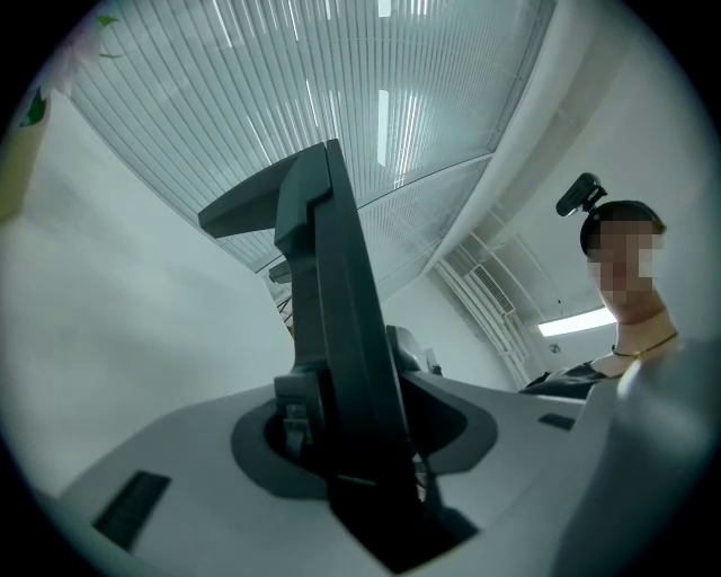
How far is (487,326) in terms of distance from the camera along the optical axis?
2.407 metres

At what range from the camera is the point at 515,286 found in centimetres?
221.6

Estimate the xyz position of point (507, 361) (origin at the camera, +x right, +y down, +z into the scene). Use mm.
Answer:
(2546, 1254, 2300)

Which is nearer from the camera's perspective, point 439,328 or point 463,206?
point 463,206

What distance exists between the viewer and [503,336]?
7.293ft

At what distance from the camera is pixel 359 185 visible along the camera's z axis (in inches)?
21.94

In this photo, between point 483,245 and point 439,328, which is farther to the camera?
point 439,328

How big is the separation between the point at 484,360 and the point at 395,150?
3.580 m

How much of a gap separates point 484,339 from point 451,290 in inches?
46.29

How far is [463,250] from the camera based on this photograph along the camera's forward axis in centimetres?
271.0

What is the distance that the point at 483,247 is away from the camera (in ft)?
7.683

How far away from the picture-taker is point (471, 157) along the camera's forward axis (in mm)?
733

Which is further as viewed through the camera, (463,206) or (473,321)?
(473,321)

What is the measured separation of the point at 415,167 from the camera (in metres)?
0.612

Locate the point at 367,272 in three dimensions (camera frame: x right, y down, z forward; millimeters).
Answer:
(3, -8, 79)

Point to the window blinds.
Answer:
(338, 80)

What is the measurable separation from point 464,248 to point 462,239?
27.7cm

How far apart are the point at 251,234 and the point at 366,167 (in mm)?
437
